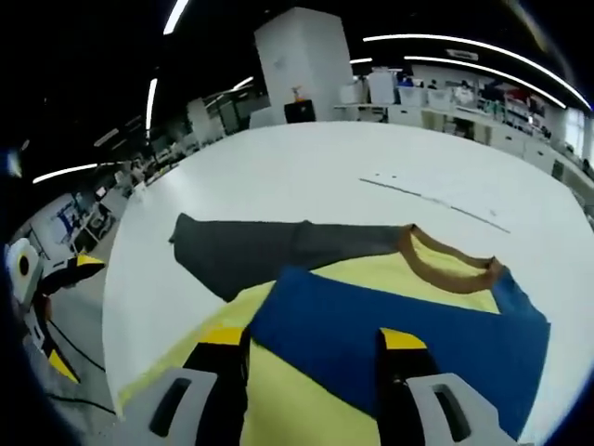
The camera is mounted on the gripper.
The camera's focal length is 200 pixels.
- Give the depth of the thin pale strip at (x=436, y=200) relative to the camera.
[A] 56.5 cm
[B] 26.2 cm
[C] 121.6 cm
[D] 12.2 cm
- [B] 26.2 cm
- Give the depth of the point at (x=345, y=306) relative to the camera.
[A] 16.5 cm
[B] 9.8 cm
- [A] 16.5 cm
- Give the depth of the point at (x=275, y=72) relative to the camera.
[A] 22.0 cm
[B] 100.7 cm
[C] 47.1 cm
[D] 215.5 cm
- [D] 215.5 cm
- Give the depth of the brown collar at (x=445, y=269) relative to the camera.
[A] 16.5 cm
[B] 7.8 cm
- [A] 16.5 cm
- Give the depth of the point at (x=365, y=336) relative to the camera.
[A] 7.1 cm
[B] 13.8 cm
- [B] 13.8 cm
- Give the depth of the point at (x=370, y=290) relative to the camera.
[A] 26.7 cm
[B] 17.2 cm
- [B] 17.2 cm
